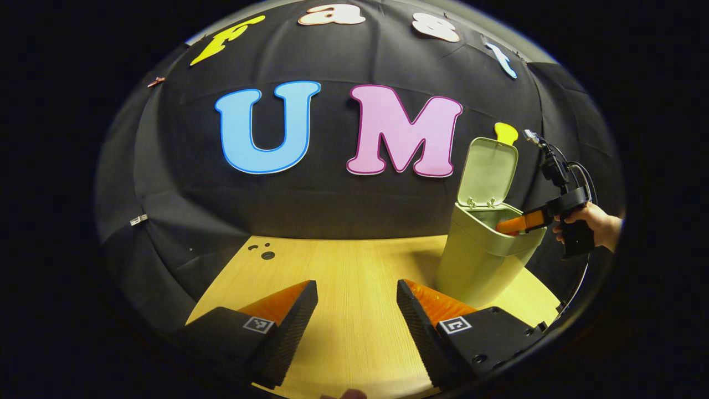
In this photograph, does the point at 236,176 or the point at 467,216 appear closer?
the point at 467,216

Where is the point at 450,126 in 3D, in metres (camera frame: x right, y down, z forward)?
(0.304, -0.284, 0.455)

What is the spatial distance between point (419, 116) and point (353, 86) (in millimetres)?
214

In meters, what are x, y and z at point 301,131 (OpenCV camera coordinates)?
(-0.147, -0.228, 0.431)

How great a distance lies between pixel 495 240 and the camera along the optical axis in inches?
9.41

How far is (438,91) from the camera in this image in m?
0.399

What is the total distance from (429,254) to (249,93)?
867 millimetres

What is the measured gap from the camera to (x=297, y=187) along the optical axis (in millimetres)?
529

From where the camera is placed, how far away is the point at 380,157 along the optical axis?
50.2cm

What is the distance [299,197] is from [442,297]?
519 mm

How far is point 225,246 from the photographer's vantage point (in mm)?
610

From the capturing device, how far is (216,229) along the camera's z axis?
0.569 metres

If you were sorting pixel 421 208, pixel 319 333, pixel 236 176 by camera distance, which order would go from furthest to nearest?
1. pixel 421 208
2. pixel 236 176
3. pixel 319 333

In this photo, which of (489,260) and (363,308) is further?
(363,308)

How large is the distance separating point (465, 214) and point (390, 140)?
1.003ft

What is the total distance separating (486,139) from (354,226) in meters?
0.523

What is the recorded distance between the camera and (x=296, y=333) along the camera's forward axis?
80 mm

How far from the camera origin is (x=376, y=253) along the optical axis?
0.634 meters

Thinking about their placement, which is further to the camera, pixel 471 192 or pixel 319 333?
pixel 471 192

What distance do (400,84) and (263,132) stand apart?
42.0 centimetres

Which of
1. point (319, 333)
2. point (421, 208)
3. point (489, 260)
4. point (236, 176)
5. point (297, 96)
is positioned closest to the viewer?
point (489, 260)

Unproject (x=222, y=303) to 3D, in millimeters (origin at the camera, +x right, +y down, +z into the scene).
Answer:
(-371, 316, 316)

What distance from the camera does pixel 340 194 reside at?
556 millimetres
